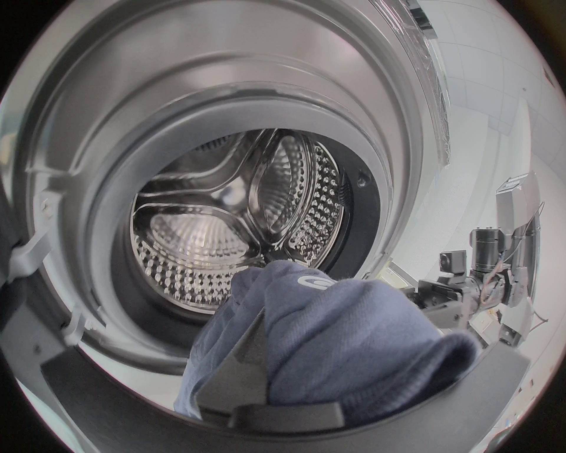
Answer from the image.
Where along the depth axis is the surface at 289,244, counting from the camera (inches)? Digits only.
19.4

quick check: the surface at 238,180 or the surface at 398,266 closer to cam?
surface at 238,180

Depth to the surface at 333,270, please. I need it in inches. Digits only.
10.1

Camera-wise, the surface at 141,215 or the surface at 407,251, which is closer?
surface at 141,215

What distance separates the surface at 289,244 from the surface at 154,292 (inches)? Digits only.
15.4

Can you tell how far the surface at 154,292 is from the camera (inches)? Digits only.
5.9

